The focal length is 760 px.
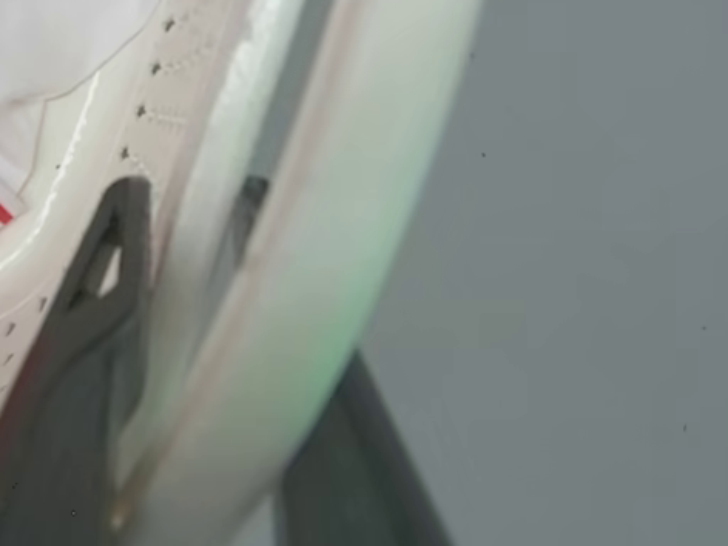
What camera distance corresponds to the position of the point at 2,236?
223 mm

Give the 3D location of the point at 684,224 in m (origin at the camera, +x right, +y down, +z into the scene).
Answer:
(0.175, -0.030, 0.480)

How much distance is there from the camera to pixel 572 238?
46.3 centimetres

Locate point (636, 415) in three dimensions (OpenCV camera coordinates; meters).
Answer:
(0.142, 0.074, 0.469)

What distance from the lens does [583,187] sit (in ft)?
1.52

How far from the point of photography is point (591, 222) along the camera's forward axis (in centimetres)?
46.6

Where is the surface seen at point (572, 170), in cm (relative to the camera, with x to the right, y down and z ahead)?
(11.4, -5.9, 46.1)

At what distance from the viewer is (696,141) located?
1.572 ft

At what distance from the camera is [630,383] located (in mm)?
470

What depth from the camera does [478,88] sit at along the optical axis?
17.48 inches

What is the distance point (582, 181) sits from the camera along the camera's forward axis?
0.46 meters

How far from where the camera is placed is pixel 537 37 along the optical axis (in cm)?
45.3

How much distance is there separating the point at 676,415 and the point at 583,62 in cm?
20.0
